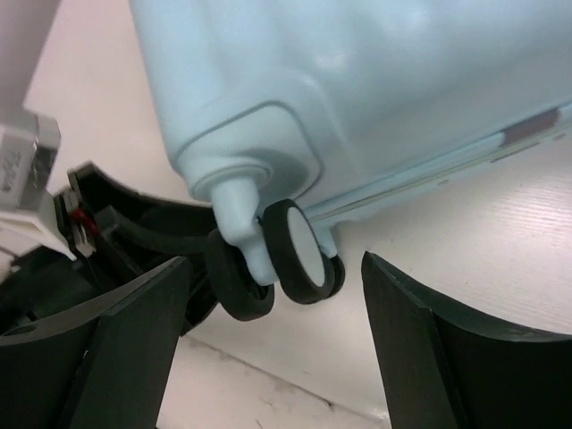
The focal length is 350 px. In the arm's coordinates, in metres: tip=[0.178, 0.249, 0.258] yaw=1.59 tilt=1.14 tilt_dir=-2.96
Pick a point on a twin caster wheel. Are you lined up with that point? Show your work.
Twin caster wheel: pixel (299, 254)
Spot straight below the gripper: (292, 265)
Gap right in the image ≈ 0.003 m
Gap up in the image ≈ 0.006 m
Image right, in the arm's axes = (cos(yaw), sin(yaw)) = (cos(1.59), sin(1.59)) = (-0.019, 1.000)
Image up, in the arm's axes = (-sin(yaw), cos(yaw)) = (-1.000, -0.019)
Move = gap right × image right + gap up × image up = 0.003 × (-0.019, 1.000) + 0.006 × (-1.000, -0.019) = (-0.006, 0.003) m
Target = tip + move = (0.178, 0.249) + (-0.006, 0.003) = (0.172, 0.252) m
Length of the move = √((-0.006)² + 0.003²) = 0.007 m
Lined up (within 0.02 m)? 0.007 < 0.02, so yes
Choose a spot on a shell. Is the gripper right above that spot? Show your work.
Shell: pixel (375, 80)
Spot straight below the gripper: (292, 265)
Gap right in the image ≈ 0.048 m
Gap up in the image ≈ 0.078 m
Image right, in the arm's axes = (cos(yaw), sin(yaw)) = (cos(1.59), sin(1.59)) = (-0.019, 1.000)
Image up, in the arm's axes = (-sin(yaw), cos(yaw)) = (-1.000, -0.019)
Move = gap right × image right + gap up × image up = 0.048 × (-0.019, 1.000) + 0.078 × (-1.000, -0.019) = (-0.079, 0.047) m
Target = tip + move = (0.178, 0.249) + (-0.079, 0.047) = (0.099, 0.296) m
Length of the move = √((-0.079)² + 0.047²) = 0.092 m
Lined up (within 0.02 m)? 0.092 ≥ 0.02, so no
